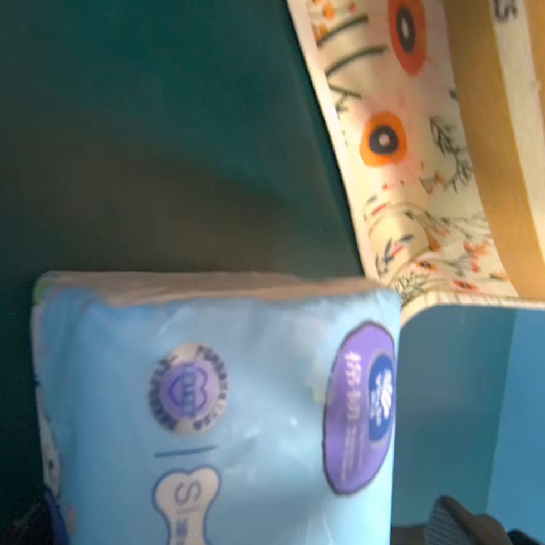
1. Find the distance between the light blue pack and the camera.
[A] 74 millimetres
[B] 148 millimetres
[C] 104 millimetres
A
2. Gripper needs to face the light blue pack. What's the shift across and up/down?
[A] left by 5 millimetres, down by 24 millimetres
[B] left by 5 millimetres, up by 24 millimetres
B
